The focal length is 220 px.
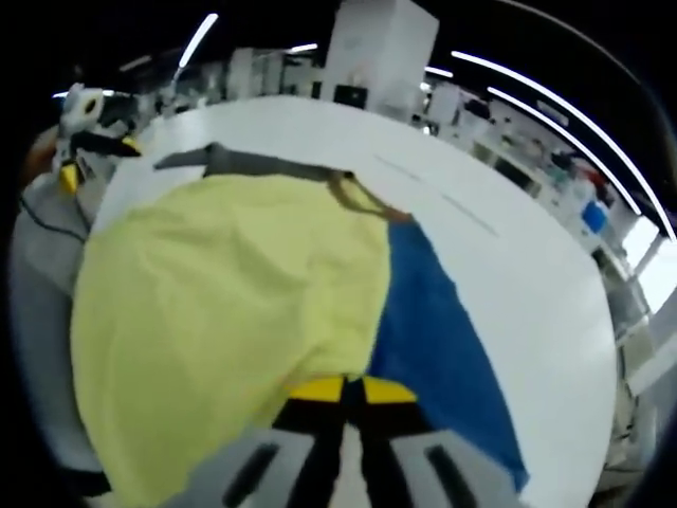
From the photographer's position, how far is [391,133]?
65.1 centimetres

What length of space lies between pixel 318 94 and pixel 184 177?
339.6 centimetres

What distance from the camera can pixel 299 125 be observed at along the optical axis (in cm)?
55.3

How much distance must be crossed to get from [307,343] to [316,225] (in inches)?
5.24

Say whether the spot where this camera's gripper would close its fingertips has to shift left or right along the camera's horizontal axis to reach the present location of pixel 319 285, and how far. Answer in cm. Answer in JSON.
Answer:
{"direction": "left", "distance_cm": 3.4}

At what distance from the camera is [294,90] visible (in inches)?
157.28

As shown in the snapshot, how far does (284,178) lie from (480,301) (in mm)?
300

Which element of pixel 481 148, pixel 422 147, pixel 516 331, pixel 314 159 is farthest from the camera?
pixel 481 148

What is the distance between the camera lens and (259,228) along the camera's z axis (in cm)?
21.4

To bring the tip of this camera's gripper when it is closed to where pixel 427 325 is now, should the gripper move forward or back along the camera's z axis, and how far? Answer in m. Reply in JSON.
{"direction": "forward", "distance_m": 0.044}

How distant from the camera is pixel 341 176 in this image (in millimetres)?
311

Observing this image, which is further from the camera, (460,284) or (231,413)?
(460,284)

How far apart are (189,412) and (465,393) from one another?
199 millimetres

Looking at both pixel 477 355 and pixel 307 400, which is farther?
pixel 477 355

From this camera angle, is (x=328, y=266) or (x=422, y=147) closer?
(x=328, y=266)

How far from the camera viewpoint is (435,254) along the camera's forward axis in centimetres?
23.3

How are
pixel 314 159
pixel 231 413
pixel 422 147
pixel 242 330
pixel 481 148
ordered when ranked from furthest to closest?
pixel 481 148 → pixel 422 147 → pixel 314 159 → pixel 242 330 → pixel 231 413

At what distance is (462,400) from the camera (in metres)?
0.133

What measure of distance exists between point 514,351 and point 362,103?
9.387ft

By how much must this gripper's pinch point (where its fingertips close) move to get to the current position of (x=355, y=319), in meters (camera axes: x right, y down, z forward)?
(-0.006, -0.022, 0.033)

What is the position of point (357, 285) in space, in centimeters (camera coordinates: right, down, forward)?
(0.7, 0.9, 18.4)

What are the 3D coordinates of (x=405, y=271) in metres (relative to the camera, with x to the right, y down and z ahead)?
(0.055, -0.002, 0.206)

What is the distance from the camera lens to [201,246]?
0.614 ft

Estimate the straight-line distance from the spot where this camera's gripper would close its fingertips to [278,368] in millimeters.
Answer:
57

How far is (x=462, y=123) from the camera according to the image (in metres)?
1.675

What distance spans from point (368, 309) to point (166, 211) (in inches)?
11.15

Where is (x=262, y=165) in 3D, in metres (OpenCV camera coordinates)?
(-0.141, -0.179, 0.316)
